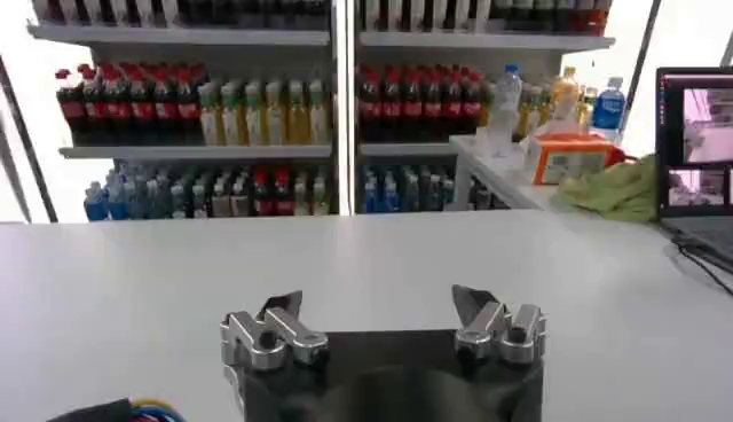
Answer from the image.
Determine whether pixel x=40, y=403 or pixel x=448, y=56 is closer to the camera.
Pixel x=40, y=403
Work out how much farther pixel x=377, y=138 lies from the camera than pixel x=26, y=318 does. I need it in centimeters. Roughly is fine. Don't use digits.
Ninety-six centimetres
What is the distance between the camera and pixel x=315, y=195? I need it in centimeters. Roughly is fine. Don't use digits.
One hundred thirty-eight centimetres
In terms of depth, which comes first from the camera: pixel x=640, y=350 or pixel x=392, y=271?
Pixel x=640, y=350
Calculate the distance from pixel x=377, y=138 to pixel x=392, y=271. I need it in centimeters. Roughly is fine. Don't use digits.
Ninety-three centimetres
